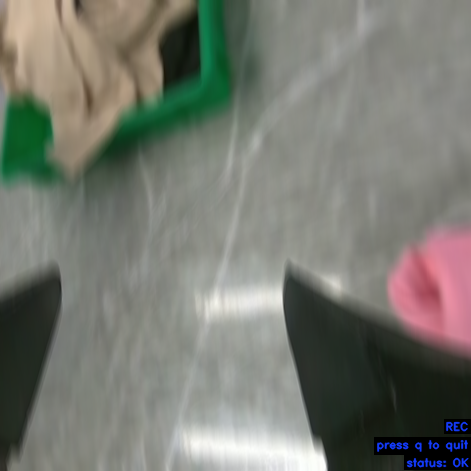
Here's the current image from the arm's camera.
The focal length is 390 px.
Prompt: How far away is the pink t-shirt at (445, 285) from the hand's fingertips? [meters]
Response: 0.166m

